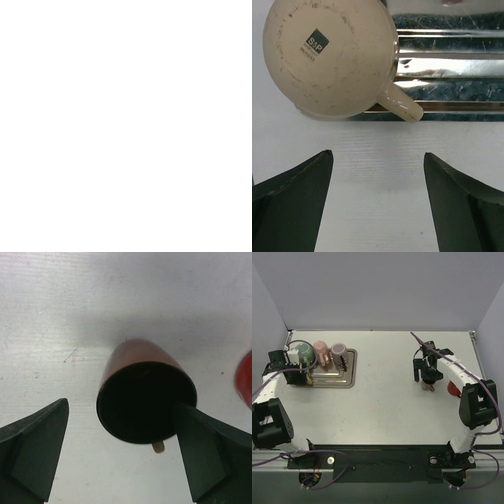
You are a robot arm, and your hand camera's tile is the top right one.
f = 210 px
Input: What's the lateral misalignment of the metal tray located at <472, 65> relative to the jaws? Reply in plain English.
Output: That's 9.1 cm to the right.
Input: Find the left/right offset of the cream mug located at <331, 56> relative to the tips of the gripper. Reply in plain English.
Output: From here, 2.9 cm to the left.
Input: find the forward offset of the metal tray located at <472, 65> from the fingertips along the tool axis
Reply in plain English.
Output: Something like 11.1 cm.
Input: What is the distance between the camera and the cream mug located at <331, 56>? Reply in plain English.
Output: Depth: 13.2 cm.
